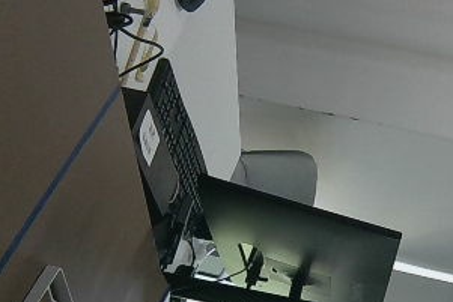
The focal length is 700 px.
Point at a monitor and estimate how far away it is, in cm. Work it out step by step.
Location: (297, 251)
Endpoints: (209, 228), (388, 280)
Span in pixels = sqrt((388 - 209)**2 + (280 - 228)**2) = 186 px
Physical span ~ 31.3 cm
Distance from the camera = focal length * physical span / span in pixels = 700 * 31.3 / 186 = 117.8 cm
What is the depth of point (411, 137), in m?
2.387
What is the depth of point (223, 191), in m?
1.046
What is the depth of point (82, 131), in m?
0.716
